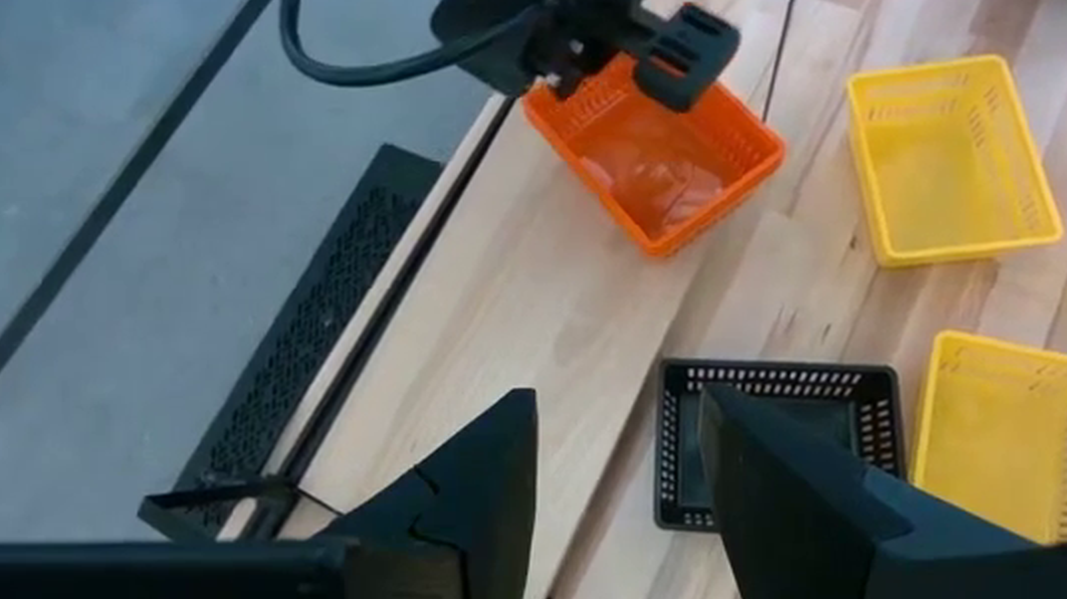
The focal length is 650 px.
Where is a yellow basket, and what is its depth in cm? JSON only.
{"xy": [956, 194], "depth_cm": 50.9}
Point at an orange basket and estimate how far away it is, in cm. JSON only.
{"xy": [673, 166], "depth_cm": 51.0}
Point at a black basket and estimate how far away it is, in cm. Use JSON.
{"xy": [841, 397], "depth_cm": 46.3}
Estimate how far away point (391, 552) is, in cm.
4.1
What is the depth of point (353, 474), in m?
0.473
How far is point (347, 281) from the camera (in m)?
0.887
